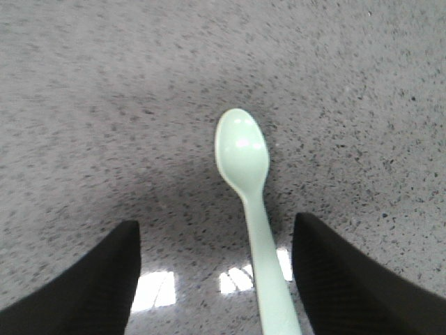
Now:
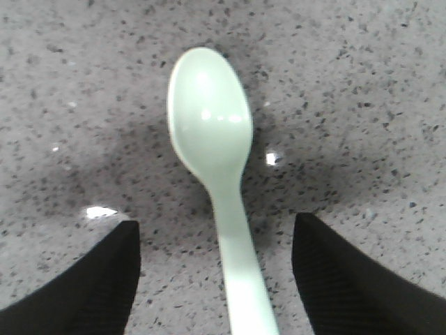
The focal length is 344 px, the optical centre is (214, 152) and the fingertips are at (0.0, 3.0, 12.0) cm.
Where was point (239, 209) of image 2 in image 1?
[262, 210]
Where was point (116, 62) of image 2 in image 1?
[184, 119]
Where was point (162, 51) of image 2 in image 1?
[211, 113]
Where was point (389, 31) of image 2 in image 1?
[350, 102]
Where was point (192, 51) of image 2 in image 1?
[231, 110]
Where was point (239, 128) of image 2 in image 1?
[260, 155]
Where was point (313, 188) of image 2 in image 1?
[312, 201]
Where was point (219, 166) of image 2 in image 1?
[248, 180]
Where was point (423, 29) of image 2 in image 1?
[372, 100]
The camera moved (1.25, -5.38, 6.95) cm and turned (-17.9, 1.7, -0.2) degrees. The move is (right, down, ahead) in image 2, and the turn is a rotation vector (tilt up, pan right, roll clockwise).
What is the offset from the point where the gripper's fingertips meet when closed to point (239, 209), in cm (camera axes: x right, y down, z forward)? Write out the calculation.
In image 1: (262, 210)
Lens distortion: small
Corrected for the turn = (262, 210) rotated by (17.9, -1.7, 0.2) degrees = (251, 102)
Disparity in y = 102 - 209 = -107 px
Pixels from centre = 102 - 152 = -50 px
Depth = (focal length * move down - pixels from centre * move ahead) / disparity = (344 * (-5.38) - (-50) * 6.95) / (-107) = (-1850.72 - (-347.5)) / (-107) = -1503.22 / (-107) = 14.0 cm
Right of the camera = (x - centre x) * depth / focal length = (239 - 214) * 14.0 / 344 = 1.0 cm
Down from the camera = (y - centre y) * depth / focal length = (209 - 152) * 14.0 / 344 = 2.3 cm
Offset = (right, down, depth) - fingertips = (1.0, 2.3, 14.0) - (0.0, 3.0, 12.0) = (1.0, -0.7, 2.0) cm
Between the fingers? no
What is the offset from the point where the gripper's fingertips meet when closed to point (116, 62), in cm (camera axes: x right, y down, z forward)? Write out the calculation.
In image 1: (184, 119)
Lens distortion: small
Corrected for the turn = (184, 119) rotated by (17.9, -1.7, 0.2) degrees = (171, 3)
Disparity in y = 3 - 62 = -59 px
Pixels from centre = 3 - 152 = -149 px
Depth = (focal length * move down - pixels from centre * move ahead) / disparity = (344 * (-5.38) - (-149) * 6.95) / (-59) = (-1850.72 - (-1035.55)) / (-59) = -815.17 / (-59) = 13.8 cm
Right of the camera = (x - centre x) * depth / focal length = (116 - 214) * 13.8 / 344 = -3.9 cm
Down from the camera = (y - centre y) * depth / focal length = (62 - 152) * 13.8 / 344 = -3.6 cm
Offset = (right, down, depth) - fingertips = (-3.9, -3.6, 13.8) - (0.0, 3.0, 12.0) = (-3.9, -6.6, 1.8) cm
Between the fingers? no
